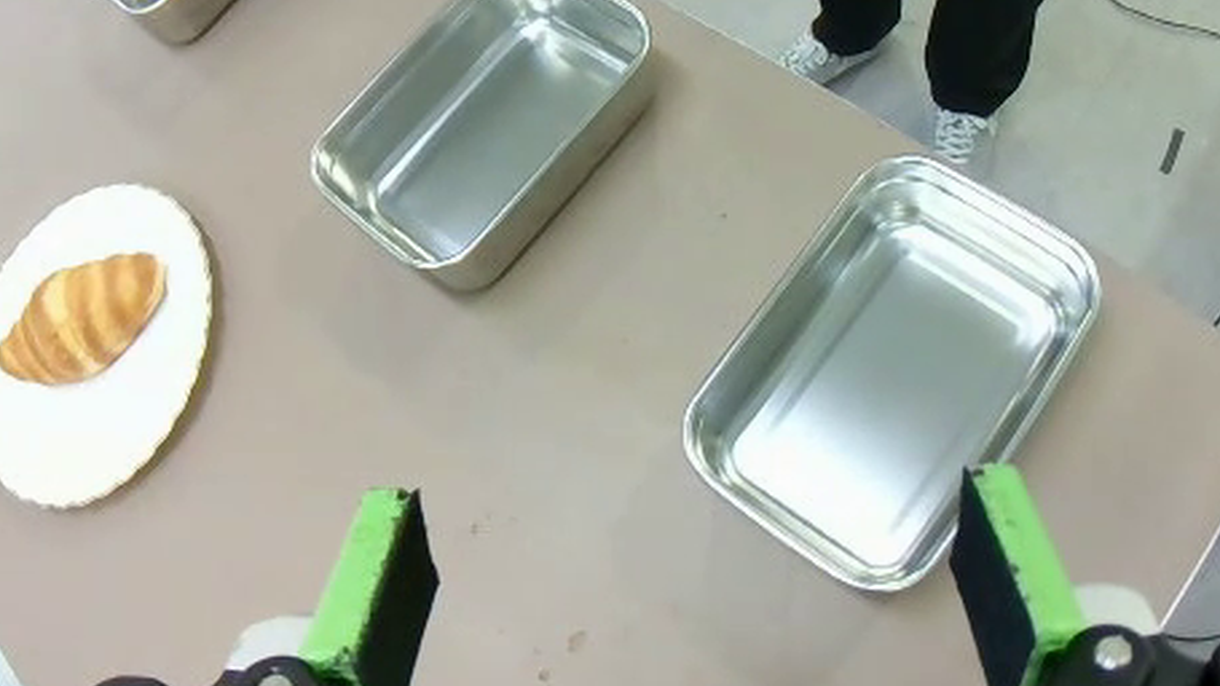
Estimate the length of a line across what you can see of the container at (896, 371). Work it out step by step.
True size ≈ 13.3 cm
Opposite edges: (775, 286), (1012, 449)
Size in pixels = √((1012 − 775)² + (449 − 286)²) = 288 px
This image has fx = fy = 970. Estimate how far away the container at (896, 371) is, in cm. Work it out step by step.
Depth = focal length × true size / size in pixels = 970 × 13.3 / 288 = 44.8 cm
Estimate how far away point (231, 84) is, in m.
0.63
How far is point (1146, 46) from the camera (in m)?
1.48
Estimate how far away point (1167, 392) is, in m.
0.43
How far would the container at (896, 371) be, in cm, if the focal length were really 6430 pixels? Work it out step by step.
Depth = focal length × true size / size in pixels = 6430 × 13.3 / 288 = 296.9 cm
